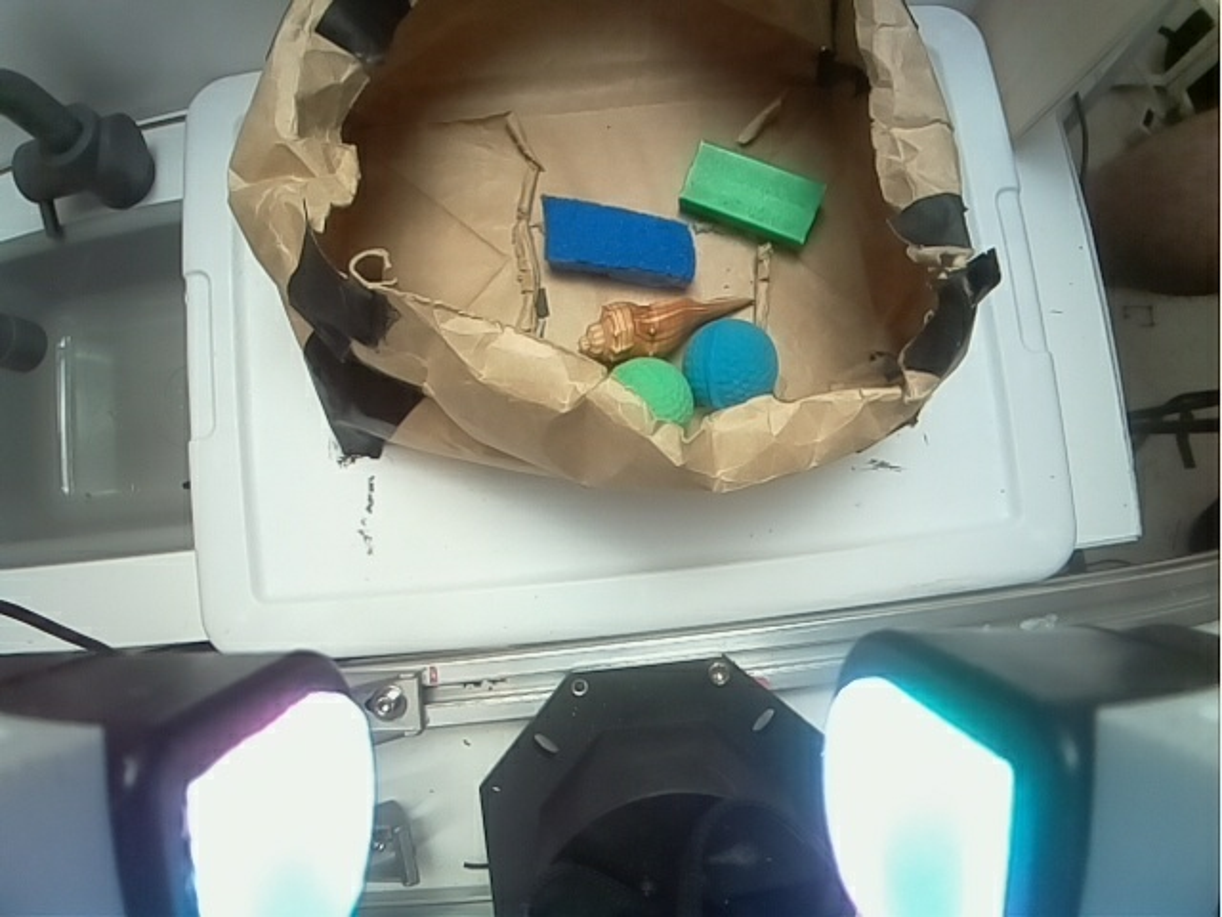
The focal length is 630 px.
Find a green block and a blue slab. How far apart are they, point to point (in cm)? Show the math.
Green block: at (732, 190), depth ≈ 29.0 cm
Blue slab: at (631, 247), depth ≈ 28.5 cm
Difference across the image ≈ 5.6 cm
Depth difference = 29.0 − 28.5 = 0.5 cm
Distance = √(difference across the image² + depth difference²) = √(5.6² + 0.5²) = 5.6 cm
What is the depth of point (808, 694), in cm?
28.7
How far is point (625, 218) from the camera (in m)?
0.286
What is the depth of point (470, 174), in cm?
30.7
